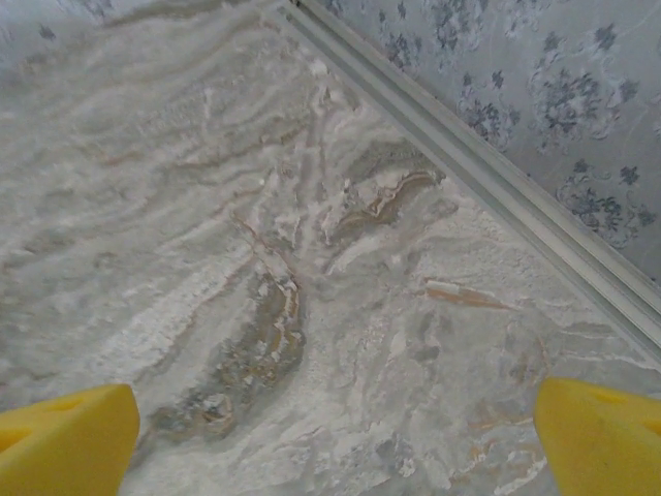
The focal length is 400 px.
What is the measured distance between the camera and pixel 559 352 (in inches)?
8.81

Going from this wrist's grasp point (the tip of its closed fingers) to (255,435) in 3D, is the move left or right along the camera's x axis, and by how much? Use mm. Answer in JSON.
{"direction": "left", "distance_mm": 43}

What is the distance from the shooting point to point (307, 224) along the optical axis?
0.28 meters

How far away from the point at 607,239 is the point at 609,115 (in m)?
0.10

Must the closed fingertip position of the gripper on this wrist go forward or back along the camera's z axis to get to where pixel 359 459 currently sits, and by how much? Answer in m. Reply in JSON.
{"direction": "forward", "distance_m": 0.117}

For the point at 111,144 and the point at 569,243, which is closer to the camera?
the point at 569,243

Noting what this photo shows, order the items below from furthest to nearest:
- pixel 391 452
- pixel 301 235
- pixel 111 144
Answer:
pixel 111 144, pixel 301 235, pixel 391 452

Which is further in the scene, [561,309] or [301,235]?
[301,235]

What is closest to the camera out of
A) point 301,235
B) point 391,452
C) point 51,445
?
point 51,445

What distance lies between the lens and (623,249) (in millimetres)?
289

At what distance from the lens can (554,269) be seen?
0.807 ft

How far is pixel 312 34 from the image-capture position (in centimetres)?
37.6

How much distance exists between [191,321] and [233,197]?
0.10 m

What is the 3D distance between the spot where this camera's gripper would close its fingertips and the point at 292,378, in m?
0.15

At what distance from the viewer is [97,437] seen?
0.08m

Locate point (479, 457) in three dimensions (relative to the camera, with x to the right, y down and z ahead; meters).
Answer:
(0.076, 0.107, 0.206)

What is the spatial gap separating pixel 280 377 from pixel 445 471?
0.10 m

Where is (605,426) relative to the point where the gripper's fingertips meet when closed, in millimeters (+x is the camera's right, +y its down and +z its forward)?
(48, -4, -22)

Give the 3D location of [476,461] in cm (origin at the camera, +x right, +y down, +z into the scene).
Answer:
(7.4, 10.9, 20.5)

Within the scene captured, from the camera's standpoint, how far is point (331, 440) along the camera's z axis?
216mm

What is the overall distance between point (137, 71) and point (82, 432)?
38.3 centimetres

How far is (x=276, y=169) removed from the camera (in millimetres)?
303

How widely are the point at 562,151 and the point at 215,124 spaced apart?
0.882ft

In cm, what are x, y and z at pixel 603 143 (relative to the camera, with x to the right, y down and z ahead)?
(17.8, -6.9, 26.1)

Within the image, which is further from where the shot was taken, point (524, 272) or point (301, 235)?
point (301, 235)

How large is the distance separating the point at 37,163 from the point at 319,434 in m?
0.32

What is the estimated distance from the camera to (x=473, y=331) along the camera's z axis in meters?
0.23
